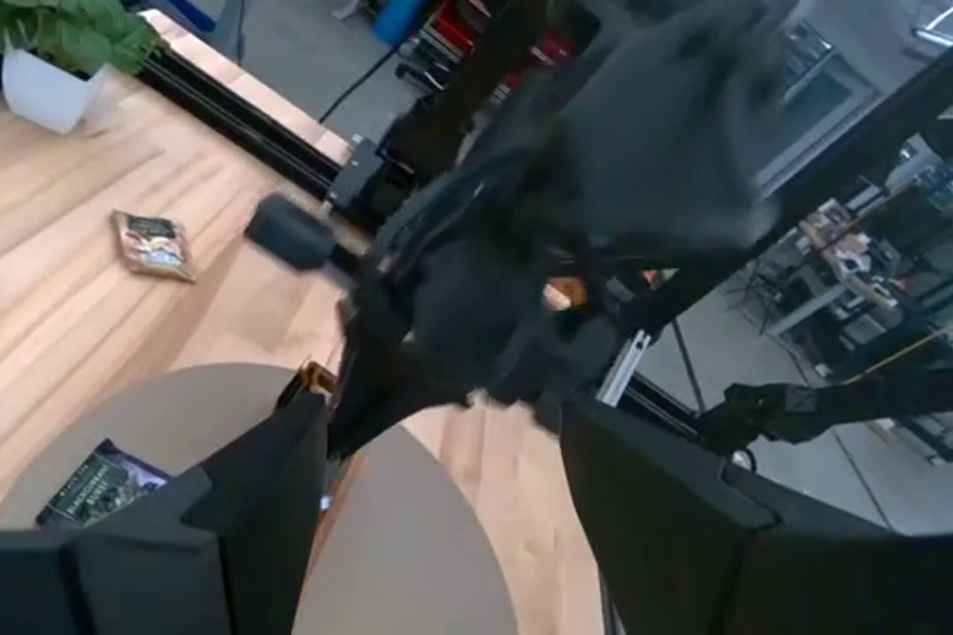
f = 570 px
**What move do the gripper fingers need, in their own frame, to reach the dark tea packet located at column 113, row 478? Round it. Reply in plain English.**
19 cm left, 16 cm down and 21 cm forward to reach the dark tea packet located at column 113, row 478.

